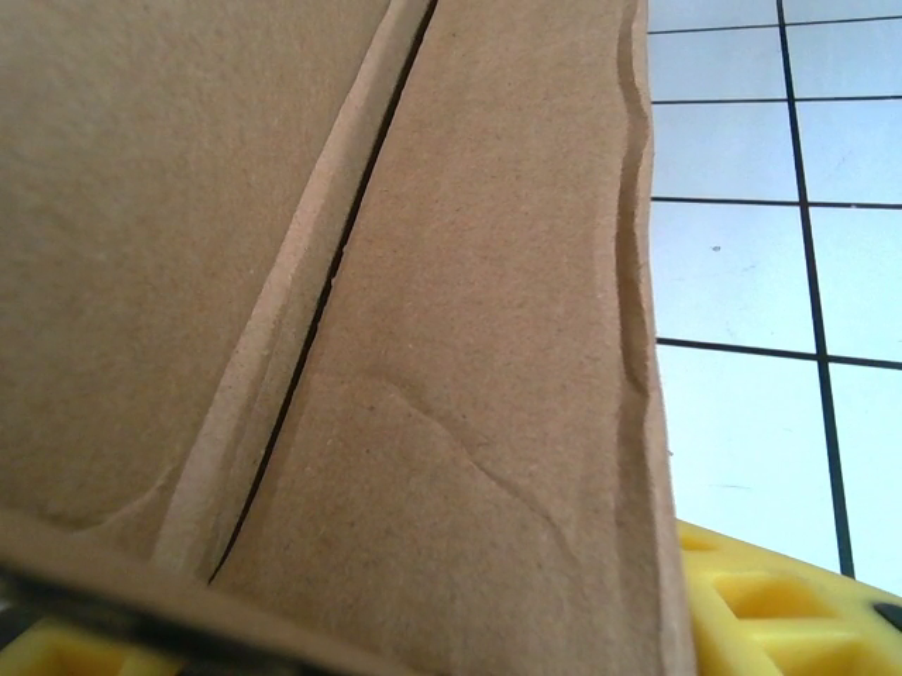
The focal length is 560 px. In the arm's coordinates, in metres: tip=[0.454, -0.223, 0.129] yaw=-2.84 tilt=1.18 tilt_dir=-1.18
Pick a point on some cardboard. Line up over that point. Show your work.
Cardboard: pixel (461, 510)
Where the gripper would land: (456, 544)
Gap right in the picture ≈ 0.008 m
Gap up in the picture ≈ -0.010 m (measured parallel to the ground, though from here the point appears above the landing spot)
Picture right, in the arm's axes = (cos(yaw), sin(yaw)) = (cos(-2.84), sin(-2.84)) = (-0.955, -0.297)
Picture up, in the arm's axes = (-sin(yaw), cos(yaw)) = (0.297, -0.955)
Move = gap right × picture right + gap up × picture up = 0.008 × (-0.955, -0.297) + (-0.010) × (0.297, -0.955) = (-0.011, 0.007) m
Target = tip + move = (0.454, -0.223) + (-0.011, 0.007) = (0.443, -0.216) m
Length of the move = √((-0.011)² + 0.007²) = 0.013 m
Lined up before the move (within 0.02 m)? 0.013 < 0.02, so yes
